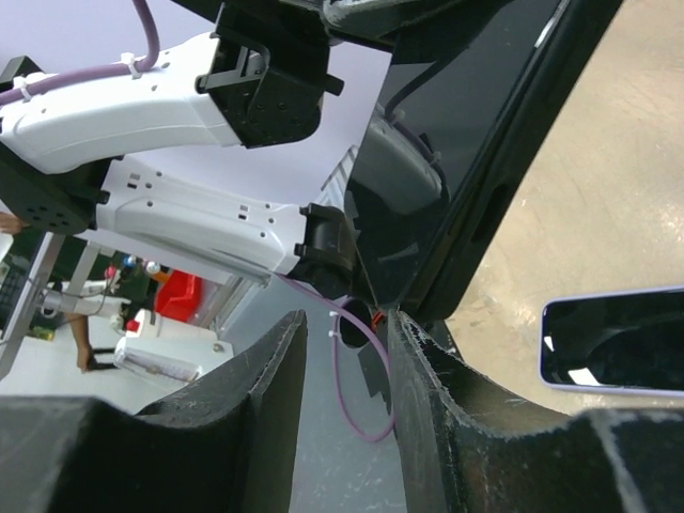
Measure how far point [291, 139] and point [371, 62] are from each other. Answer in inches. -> Looks like 17.1 inches.
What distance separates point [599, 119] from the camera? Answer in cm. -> The depth is 42.6 centimetres.
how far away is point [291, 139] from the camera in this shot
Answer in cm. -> Roughly 31.9 centimetres from the viewpoint.
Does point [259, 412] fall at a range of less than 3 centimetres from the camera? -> Nope
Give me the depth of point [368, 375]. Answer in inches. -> It's roughly 21.9 inches from the lens.
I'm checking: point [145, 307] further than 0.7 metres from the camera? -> Yep
